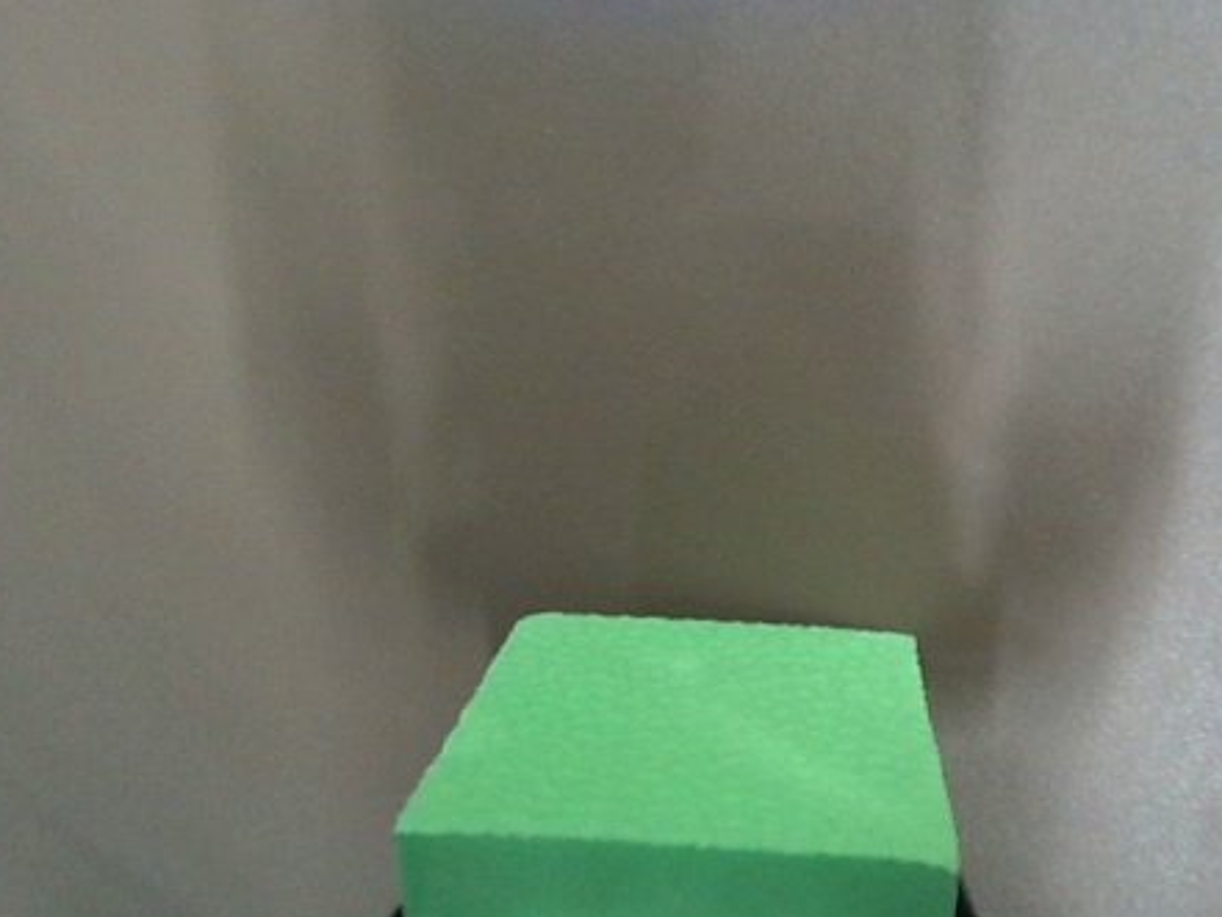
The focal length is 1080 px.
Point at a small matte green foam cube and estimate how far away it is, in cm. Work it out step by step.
Location: (680, 854)
Edges: (403, 883), (954, 883)
Apparent size = 954 - 403 = 551 px
True size: about 5.8 cm
Depth = focal length * true size / apparent size = 1080 * 5.8 / 551 = 11.4 cm
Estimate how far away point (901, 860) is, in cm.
11.0
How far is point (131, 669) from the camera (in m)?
0.209
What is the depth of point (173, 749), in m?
0.212
